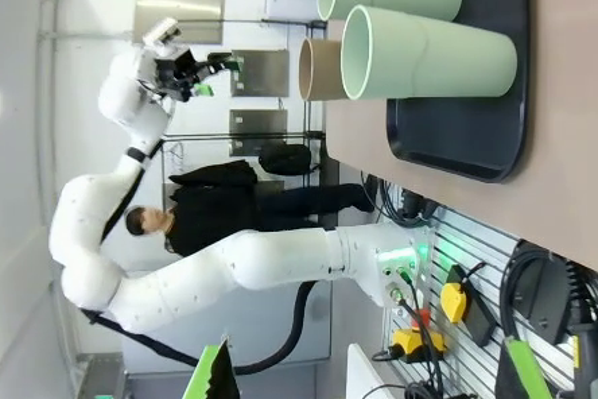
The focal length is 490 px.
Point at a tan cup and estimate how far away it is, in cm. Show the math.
Pixel: (321, 55)
Opposite edges: (323, 41), (323, 100)
Apparent size = 100 − 41 = 59 px
True size ≈ 7.7 cm
Depth = focal length × true size ÷ apparent size = 490 × 7.7 ÷ 59 = 63.9 cm
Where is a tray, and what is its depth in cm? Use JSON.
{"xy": [468, 136], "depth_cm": 55.1}
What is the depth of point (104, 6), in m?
3.68
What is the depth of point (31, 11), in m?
3.09
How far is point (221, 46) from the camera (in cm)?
405.5
